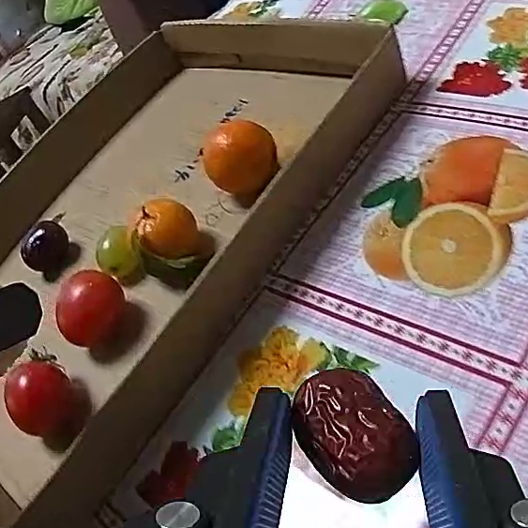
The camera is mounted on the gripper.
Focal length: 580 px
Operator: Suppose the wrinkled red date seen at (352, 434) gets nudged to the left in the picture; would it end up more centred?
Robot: yes
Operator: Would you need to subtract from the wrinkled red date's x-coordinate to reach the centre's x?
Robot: yes
